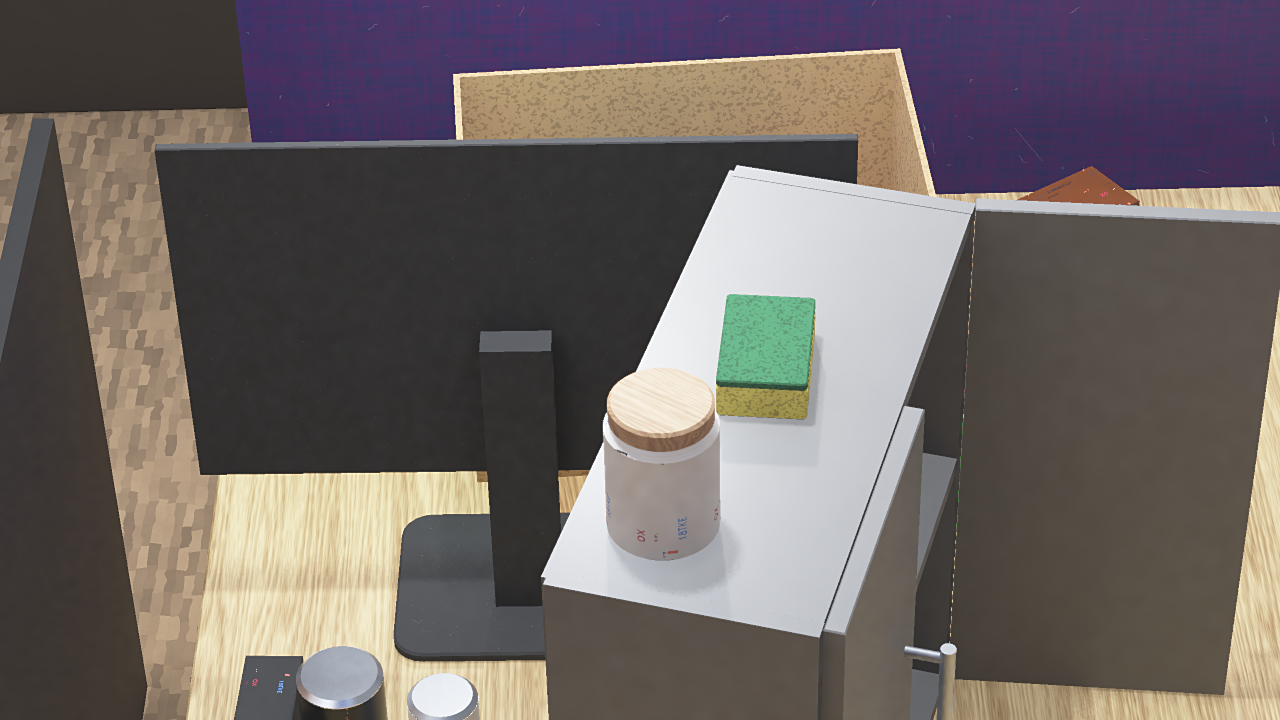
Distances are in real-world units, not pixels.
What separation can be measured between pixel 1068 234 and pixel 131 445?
1.79 metres

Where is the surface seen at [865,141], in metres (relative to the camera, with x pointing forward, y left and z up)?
(2.927, -0.206, 0.199)

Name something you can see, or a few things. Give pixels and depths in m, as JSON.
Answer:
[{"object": "monitor", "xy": [440, 327], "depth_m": 2.476}]

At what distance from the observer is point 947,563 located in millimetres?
2478

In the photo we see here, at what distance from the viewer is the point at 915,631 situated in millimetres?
2534

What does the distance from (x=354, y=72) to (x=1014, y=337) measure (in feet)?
3.22

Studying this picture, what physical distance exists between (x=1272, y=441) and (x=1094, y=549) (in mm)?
388

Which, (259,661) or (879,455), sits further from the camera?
(259,661)

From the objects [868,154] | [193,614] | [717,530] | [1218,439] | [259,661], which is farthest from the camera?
[193,614]

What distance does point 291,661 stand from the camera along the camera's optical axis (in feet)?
8.36

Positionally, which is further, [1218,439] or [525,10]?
[525,10]

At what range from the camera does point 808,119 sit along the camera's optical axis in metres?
2.91

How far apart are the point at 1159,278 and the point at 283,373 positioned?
687 mm

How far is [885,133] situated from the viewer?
115.09 inches

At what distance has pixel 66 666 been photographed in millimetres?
3014

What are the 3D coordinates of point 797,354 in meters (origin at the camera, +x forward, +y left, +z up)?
(2.098, -0.103, 0.004)

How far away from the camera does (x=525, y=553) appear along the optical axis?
8.501 feet

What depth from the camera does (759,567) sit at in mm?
1988
